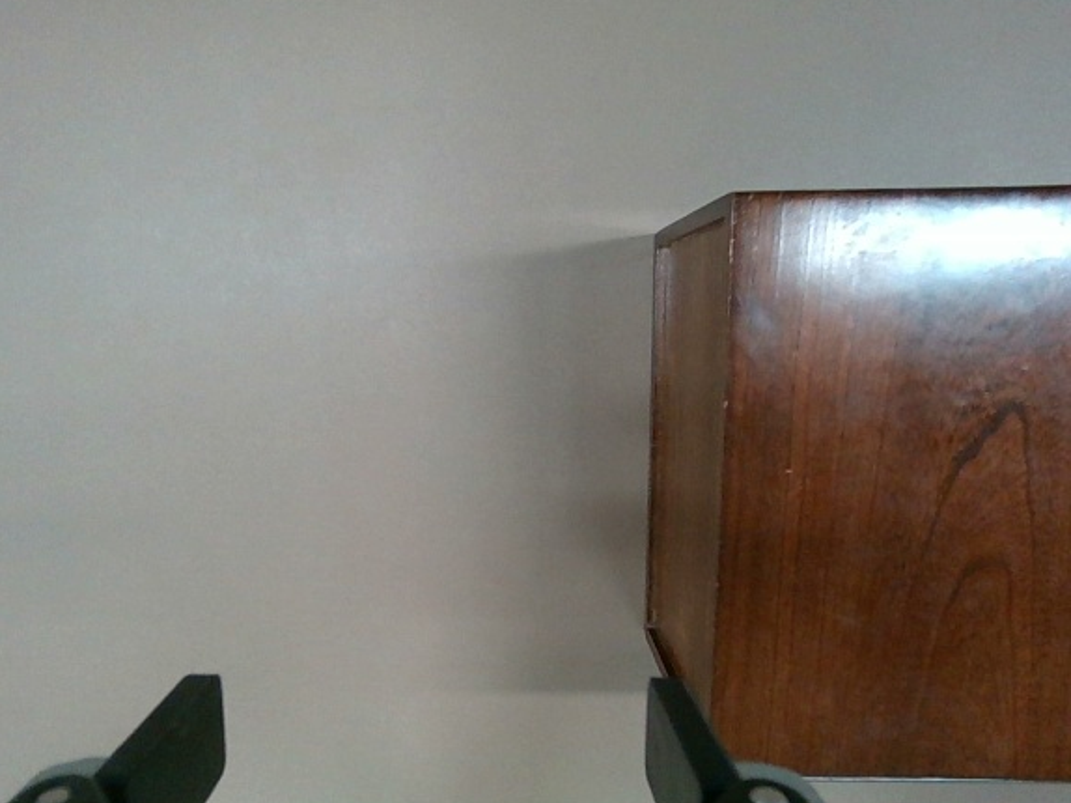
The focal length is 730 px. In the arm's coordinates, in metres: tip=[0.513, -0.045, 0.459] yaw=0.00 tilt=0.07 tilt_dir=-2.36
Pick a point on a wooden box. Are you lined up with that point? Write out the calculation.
Wooden box: at (861, 508)
Where the gripper would land: (493, 442)
Error right in the image ≈ 0.214 m
Error up in the image ≈ -0.012 m
Image right, in the arm's axes = (cos(yaw), sin(yaw)) = (cos(0.00), sin(0.00)) = (1.000, 0.000)
Image up, in the arm's axes = (-sin(yaw), cos(yaw)) = (0.000, 1.000)
Move = error right × image right + error up × image up = 0.214 × (1.000, 0.000) + (-0.012) × (0.000, 1.000) = (0.214, -0.012) m
Goal = tip + move = (0.513, -0.045) + (0.214, -0.012) = (0.727, -0.057) m
Length of the move = √(0.214² + (-0.012)²) = 0.214 m
Lined up (within 0.02 m)? 0.214 ≥ 0.02, so no
